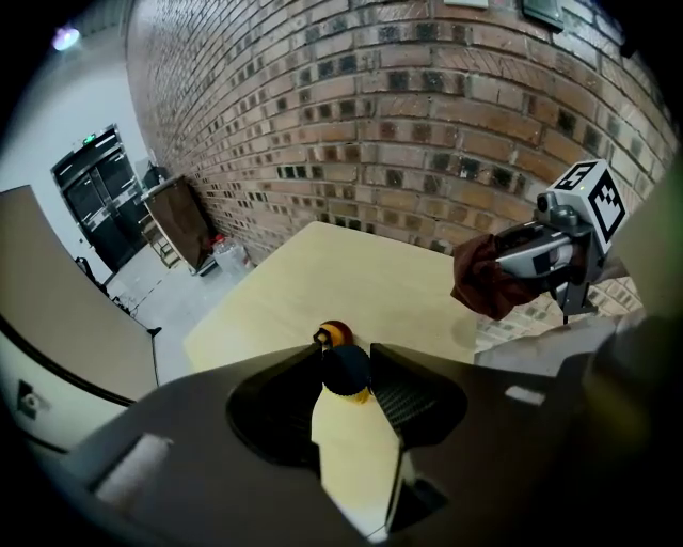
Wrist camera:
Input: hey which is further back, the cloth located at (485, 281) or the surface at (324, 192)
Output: The surface at (324, 192), it's more distant.
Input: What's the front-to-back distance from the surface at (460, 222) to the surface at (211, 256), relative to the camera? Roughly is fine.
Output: Approximately 1091 mm.
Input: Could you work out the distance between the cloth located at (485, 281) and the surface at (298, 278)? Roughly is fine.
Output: 400 mm
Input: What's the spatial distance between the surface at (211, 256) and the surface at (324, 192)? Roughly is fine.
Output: Looks like 1657 mm.
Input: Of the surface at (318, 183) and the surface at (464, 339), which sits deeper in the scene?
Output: The surface at (318, 183) is further away.
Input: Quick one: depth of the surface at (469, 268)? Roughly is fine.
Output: Somewhere near 126 mm.
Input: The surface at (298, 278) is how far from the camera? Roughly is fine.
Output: 429 mm.
